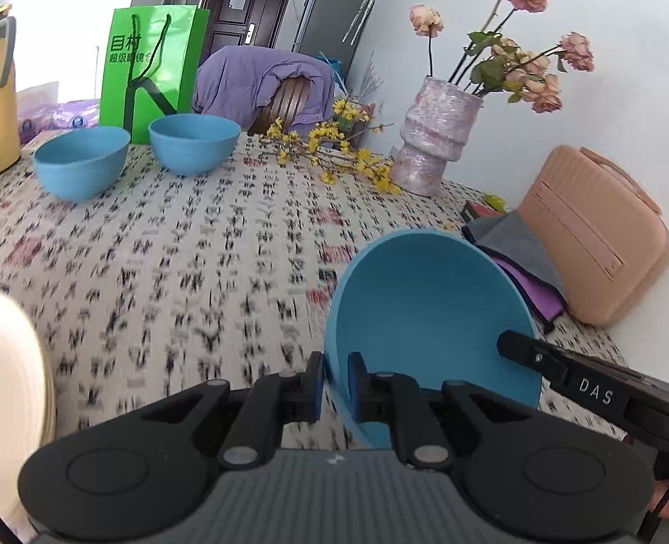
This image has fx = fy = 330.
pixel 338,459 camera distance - 5.7 cm.
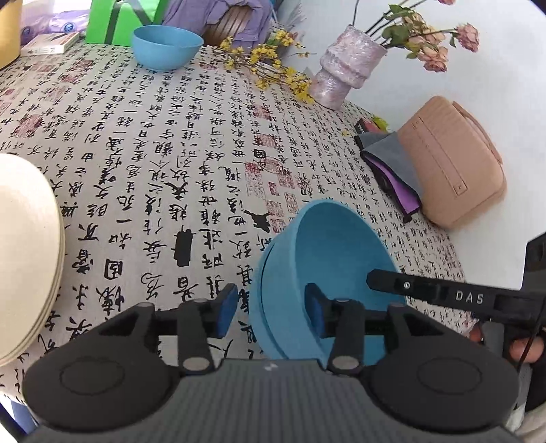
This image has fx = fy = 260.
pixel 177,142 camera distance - 31.7 cm.
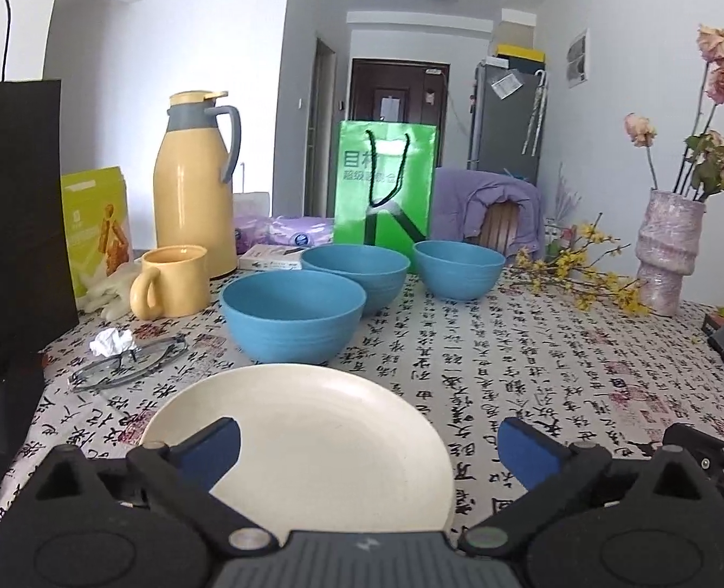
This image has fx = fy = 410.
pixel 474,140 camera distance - 303.1 cm.
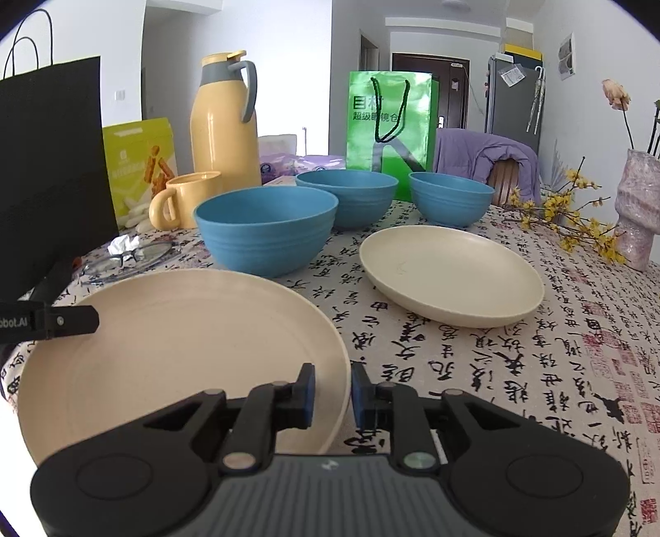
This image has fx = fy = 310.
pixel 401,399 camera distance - 8.7 cm.
